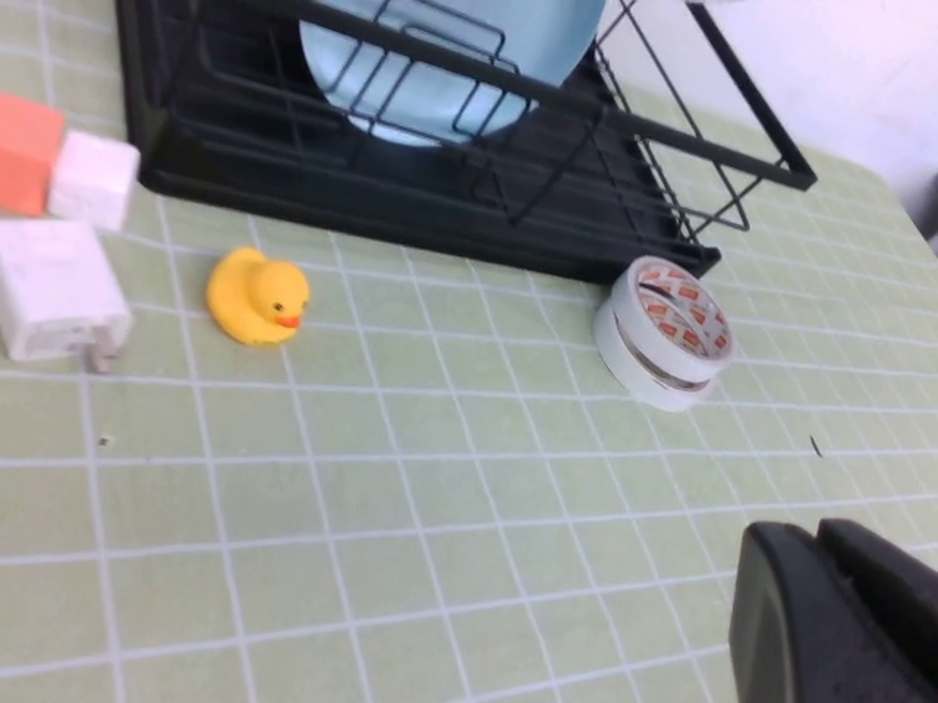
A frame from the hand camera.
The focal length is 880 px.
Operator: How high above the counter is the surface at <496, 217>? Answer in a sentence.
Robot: Its height is 1.0 inches.
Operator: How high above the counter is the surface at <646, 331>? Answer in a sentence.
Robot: It's 1.2 inches up.
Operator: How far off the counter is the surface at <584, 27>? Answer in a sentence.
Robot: Its height is 4.9 inches.
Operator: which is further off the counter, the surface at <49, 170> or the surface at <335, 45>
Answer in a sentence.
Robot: It's the surface at <335, 45>.
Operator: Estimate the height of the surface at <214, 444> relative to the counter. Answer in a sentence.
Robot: It's 0.0 inches up.
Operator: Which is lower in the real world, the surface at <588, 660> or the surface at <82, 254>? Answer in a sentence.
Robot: The surface at <588, 660> is lower.
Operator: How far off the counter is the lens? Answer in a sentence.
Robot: It's 12.9 inches up.
